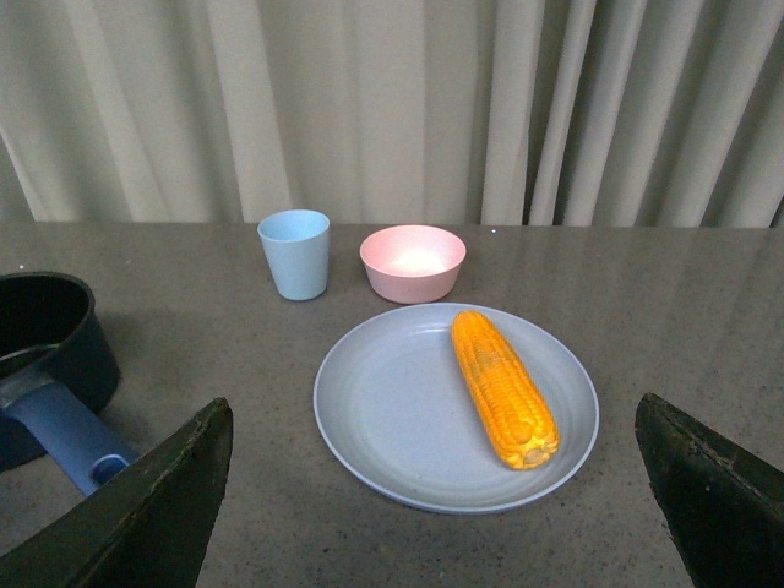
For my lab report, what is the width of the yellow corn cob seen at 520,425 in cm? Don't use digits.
five centimetres

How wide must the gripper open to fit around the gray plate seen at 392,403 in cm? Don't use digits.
twenty-two centimetres

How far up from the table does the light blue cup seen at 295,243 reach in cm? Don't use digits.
eight centimetres

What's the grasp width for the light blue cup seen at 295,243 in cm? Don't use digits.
seven centimetres

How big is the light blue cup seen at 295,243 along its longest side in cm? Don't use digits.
ten centimetres

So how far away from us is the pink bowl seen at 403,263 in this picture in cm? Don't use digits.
sixty centimetres

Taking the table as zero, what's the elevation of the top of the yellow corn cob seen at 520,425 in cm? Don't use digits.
five centimetres

